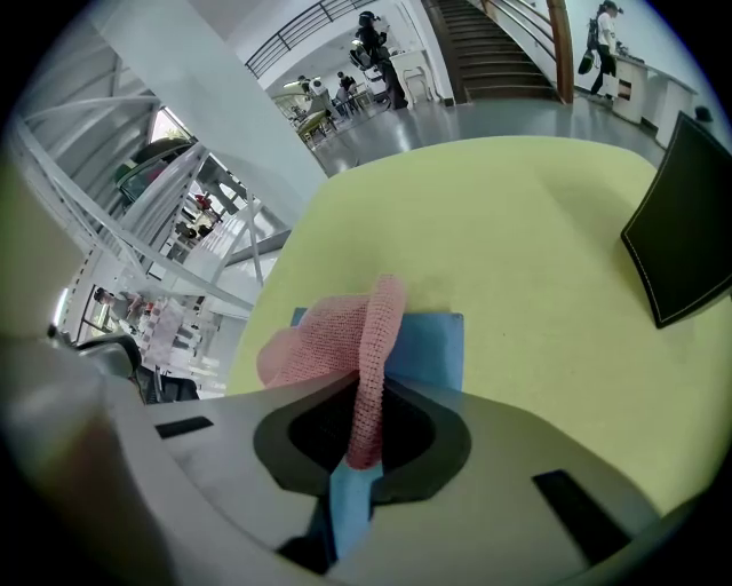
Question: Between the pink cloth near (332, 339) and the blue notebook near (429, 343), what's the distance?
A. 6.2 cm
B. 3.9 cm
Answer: A

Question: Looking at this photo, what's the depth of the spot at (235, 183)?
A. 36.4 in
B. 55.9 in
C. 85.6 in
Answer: C

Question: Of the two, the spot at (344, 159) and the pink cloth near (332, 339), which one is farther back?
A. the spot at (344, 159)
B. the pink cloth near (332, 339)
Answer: A

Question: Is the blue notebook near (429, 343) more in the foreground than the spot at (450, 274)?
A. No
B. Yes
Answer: B

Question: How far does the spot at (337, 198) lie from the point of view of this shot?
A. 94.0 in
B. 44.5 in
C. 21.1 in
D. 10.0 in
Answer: D

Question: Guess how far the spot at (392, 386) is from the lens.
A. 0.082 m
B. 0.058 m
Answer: A

